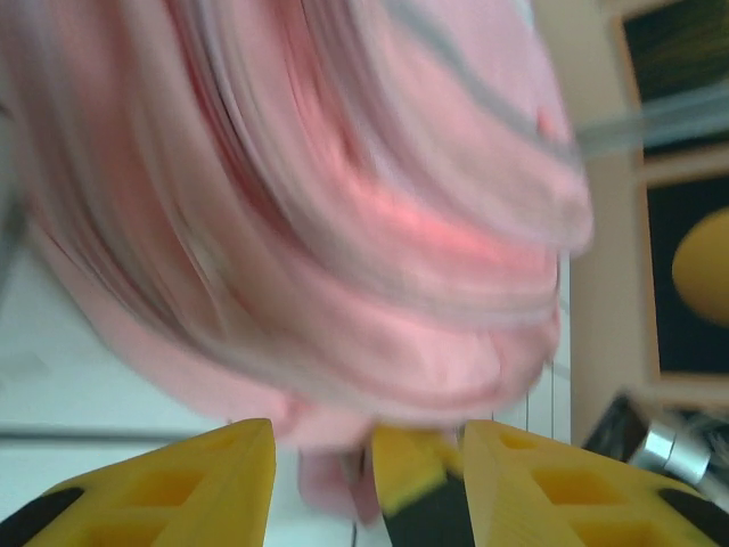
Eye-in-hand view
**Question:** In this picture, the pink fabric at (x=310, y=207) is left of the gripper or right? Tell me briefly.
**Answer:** Left.

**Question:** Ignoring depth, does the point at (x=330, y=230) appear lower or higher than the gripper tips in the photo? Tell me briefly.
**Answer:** In the photo, the point at (x=330, y=230) appears higher than the gripper tips.

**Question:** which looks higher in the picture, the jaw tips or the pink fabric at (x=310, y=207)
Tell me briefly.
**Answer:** The pink fabric at (x=310, y=207) is higher in the picture.

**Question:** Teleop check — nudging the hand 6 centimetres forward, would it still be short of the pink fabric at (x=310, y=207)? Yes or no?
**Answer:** no

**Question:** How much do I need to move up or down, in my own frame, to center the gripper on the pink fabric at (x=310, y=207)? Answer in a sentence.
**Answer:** Offset is 3.6 centimetres up.

